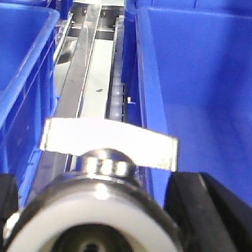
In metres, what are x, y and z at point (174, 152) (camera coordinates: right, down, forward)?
(0.018, 0.010, 0.133)

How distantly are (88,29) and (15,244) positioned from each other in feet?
2.543

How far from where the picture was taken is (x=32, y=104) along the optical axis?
0.400m

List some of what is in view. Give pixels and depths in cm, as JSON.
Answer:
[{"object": "metal track", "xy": [86, 66], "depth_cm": 66.1}]

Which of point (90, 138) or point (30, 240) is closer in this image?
point (30, 240)

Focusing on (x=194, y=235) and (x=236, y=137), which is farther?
(x=236, y=137)

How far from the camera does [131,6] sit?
52.5 cm

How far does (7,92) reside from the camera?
0.301m

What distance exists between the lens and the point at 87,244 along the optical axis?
10.9cm

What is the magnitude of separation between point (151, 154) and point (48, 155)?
0.340 metres

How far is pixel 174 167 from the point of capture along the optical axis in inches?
5.21

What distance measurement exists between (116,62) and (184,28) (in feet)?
0.895

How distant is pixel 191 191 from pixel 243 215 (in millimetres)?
18

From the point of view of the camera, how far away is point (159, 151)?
13.2 cm

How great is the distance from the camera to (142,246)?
0.097 metres

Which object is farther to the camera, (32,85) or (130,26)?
(130,26)

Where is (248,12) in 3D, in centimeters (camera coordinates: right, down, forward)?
(17.6, -16.4, 50.4)

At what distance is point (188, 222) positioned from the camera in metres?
0.092
